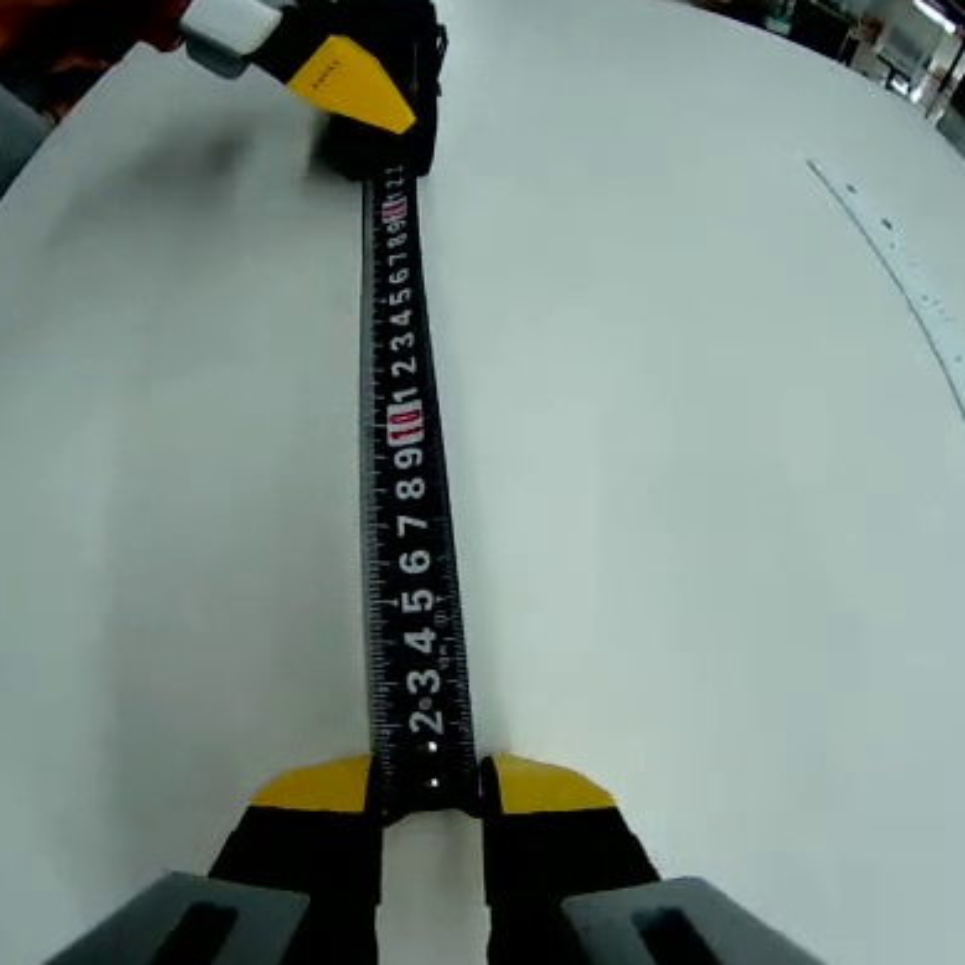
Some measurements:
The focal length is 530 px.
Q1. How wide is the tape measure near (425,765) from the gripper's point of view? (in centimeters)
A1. 2.3 centimeters

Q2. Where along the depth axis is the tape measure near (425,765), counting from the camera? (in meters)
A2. 0.110 meters

